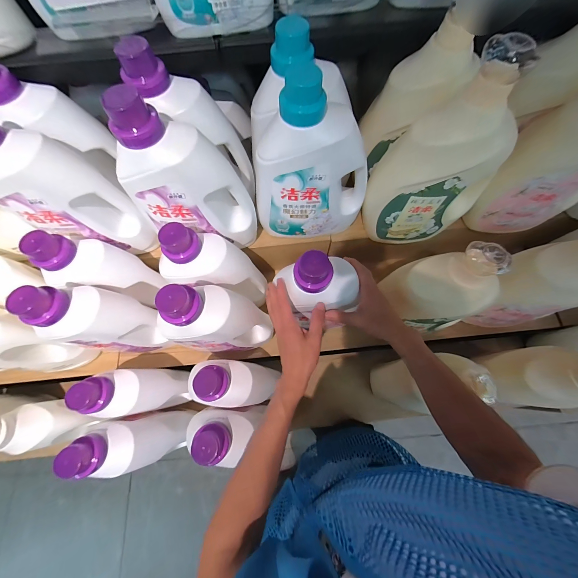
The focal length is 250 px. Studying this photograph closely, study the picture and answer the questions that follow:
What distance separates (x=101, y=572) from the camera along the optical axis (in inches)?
48.54

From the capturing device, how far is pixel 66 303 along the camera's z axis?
44.0cm

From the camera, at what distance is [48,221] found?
1.545 feet

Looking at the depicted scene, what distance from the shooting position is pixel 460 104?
35.4 cm

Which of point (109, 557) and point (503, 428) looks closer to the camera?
point (503, 428)

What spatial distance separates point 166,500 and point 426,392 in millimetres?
1546

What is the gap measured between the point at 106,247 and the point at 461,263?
64.5 centimetres

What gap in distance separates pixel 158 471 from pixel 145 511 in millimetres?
186

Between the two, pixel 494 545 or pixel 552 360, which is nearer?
pixel 494 545

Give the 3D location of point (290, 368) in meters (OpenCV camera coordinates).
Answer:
(0.002, 0.132, 0.420)

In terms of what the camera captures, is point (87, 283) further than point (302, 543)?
Yes

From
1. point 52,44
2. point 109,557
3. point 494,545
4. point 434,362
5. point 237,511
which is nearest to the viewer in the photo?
point 494,545

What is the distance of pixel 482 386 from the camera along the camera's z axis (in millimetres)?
441

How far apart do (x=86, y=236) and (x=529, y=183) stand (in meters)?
0.874

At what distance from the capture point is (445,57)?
39.6 cm

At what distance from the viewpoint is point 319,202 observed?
49.1 centimetres

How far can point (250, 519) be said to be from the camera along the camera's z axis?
31.7cm

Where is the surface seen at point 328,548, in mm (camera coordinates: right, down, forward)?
(43, 277, 268)

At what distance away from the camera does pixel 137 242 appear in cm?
57.9

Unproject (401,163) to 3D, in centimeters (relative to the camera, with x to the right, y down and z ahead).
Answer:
(19.9, -22.2, 44.5)

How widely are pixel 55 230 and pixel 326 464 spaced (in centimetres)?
68.5

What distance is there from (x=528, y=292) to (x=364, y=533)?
53.5cm

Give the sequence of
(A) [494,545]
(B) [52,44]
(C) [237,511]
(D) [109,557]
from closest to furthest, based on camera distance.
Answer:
(A) [494,545] < (C) [237,511] < (B) [52,44] < (D) [109,557]
